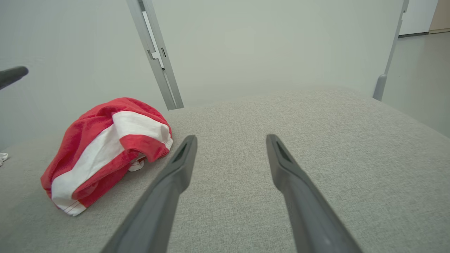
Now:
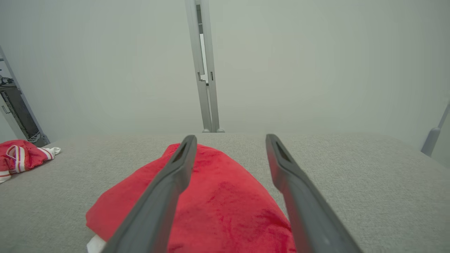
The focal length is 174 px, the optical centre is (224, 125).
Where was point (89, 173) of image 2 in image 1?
[41, 169]
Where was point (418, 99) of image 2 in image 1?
[362, 48]
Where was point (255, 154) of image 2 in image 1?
[210, 119]
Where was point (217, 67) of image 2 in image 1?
[167, 42]
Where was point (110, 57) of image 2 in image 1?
[45, 48]
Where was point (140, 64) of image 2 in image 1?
[81, 50]
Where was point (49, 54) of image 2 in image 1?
out of view
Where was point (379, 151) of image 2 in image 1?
[323, 97]
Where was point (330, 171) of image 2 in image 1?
[278, 120]
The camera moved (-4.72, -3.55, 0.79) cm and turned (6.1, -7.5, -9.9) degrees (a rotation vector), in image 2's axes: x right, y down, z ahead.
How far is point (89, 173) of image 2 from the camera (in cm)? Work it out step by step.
Match in image 1: (41, 169)
Lens distortion: too large to triangulate
Estimated depth ≈ 35.3 cm
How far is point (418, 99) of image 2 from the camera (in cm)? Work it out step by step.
Match in image 1: (362, 48)
Lens distortion: too large to triangulate
Estimated depth ≈ 64.7 cm
